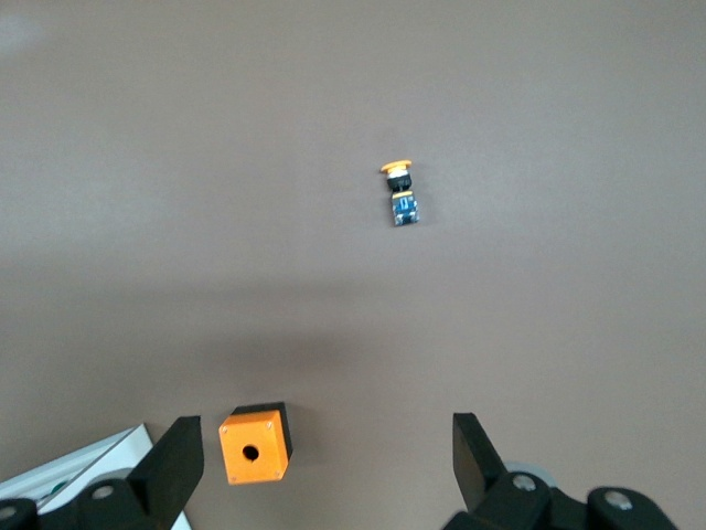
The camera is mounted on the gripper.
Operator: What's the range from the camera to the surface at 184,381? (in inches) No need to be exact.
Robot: 24
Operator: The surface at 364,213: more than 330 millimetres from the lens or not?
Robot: Yes.
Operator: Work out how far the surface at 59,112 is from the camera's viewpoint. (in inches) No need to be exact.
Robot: 23
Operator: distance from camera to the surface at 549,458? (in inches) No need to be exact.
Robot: 22
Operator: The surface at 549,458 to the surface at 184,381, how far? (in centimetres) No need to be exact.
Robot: 51
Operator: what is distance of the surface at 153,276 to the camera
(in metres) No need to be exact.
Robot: 0.59
